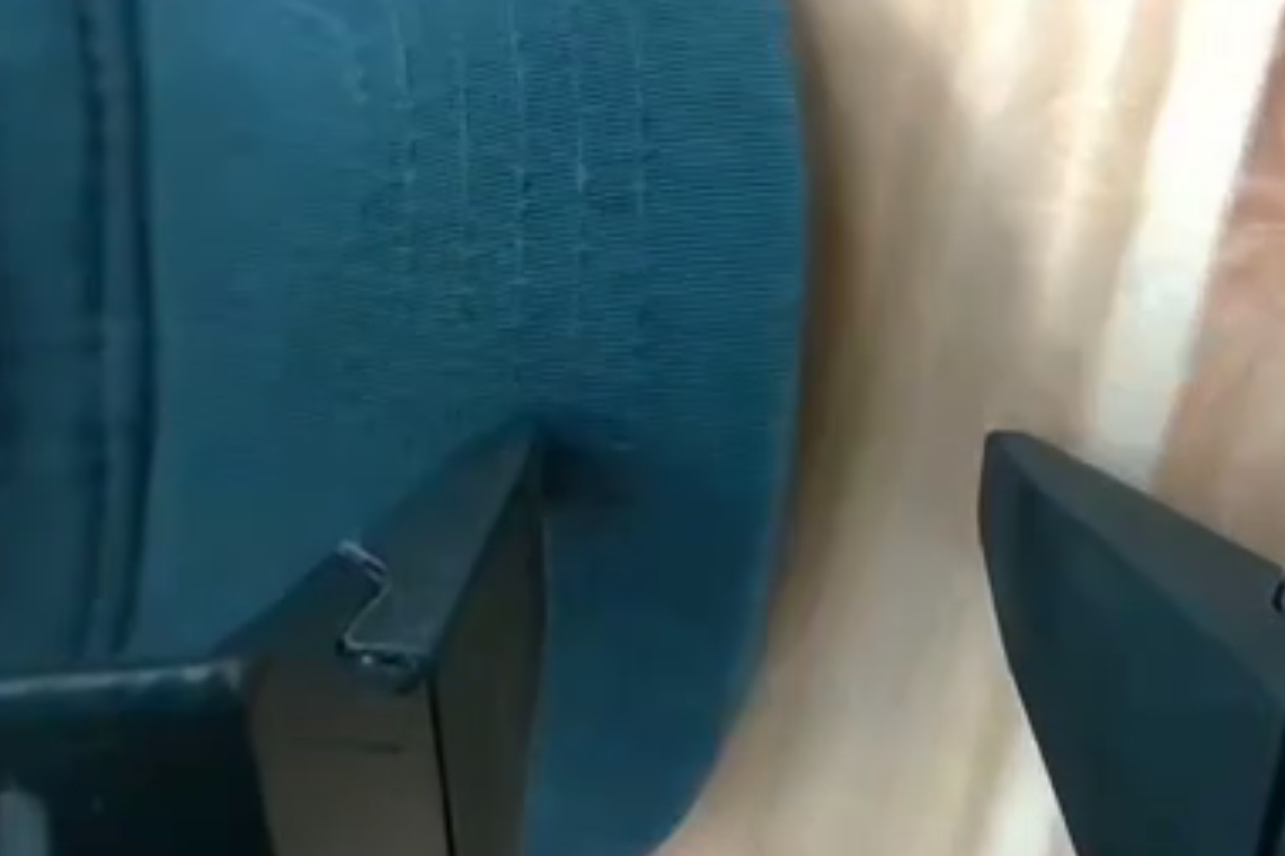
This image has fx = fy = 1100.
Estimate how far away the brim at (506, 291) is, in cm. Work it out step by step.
Actual span ≈ 8.1 cm
Opposite edges: (153, 318), (804, 269)
Span in the image = sqrt((804 - 153)^2 + (318 - 269)^2) = 653 px
Depth = focal length * actual span / span in the image = 1100 * 8.1 / 653 = 13.6 cm
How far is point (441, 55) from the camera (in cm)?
12.9
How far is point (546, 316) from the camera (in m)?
0.130
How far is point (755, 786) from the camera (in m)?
0.140
